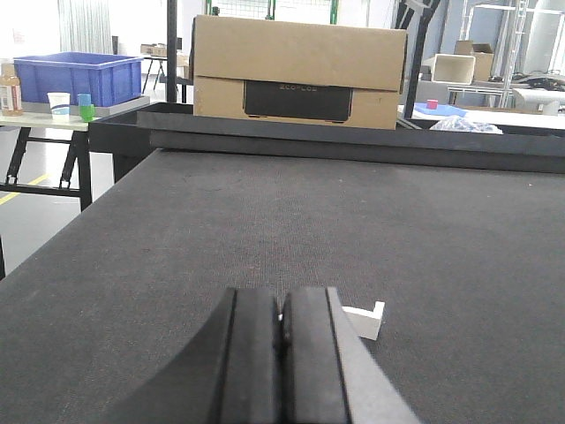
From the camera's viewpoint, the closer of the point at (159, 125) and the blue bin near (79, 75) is the point at (159, 125).
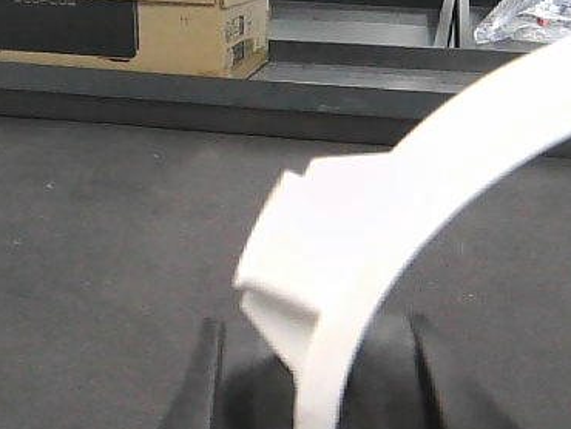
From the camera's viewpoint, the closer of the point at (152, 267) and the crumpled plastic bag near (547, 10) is the point at (152, 267).
